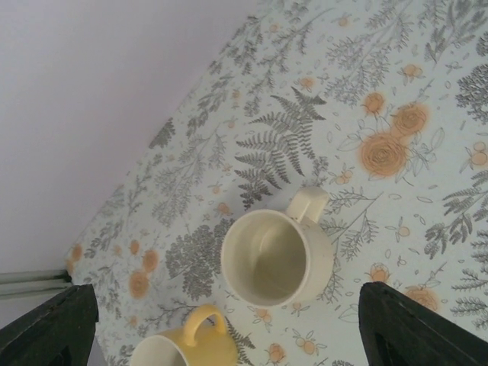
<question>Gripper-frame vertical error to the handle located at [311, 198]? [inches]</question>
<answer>Shift 2.7 in down.</answer>
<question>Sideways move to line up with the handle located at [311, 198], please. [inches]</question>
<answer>About 3.1 in right.</answer>
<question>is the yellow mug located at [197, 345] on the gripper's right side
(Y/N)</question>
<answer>N</answer>
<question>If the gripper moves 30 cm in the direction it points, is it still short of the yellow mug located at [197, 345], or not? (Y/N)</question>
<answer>N</answer>
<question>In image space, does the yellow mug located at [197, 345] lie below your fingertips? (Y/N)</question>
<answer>Y.</answer>
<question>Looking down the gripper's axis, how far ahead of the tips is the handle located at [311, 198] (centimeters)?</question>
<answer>Something like 19.7 cm.</answer>
